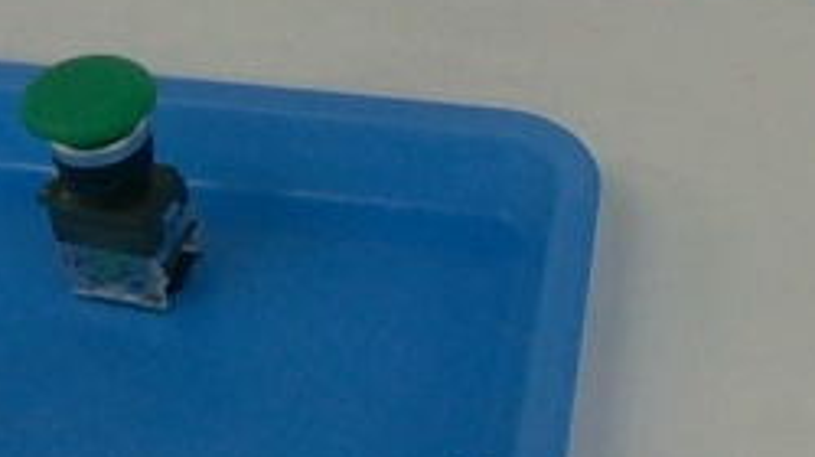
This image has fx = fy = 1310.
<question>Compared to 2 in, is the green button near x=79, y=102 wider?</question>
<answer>no</answer>
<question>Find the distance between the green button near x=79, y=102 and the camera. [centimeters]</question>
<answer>37.5 cm</answer>
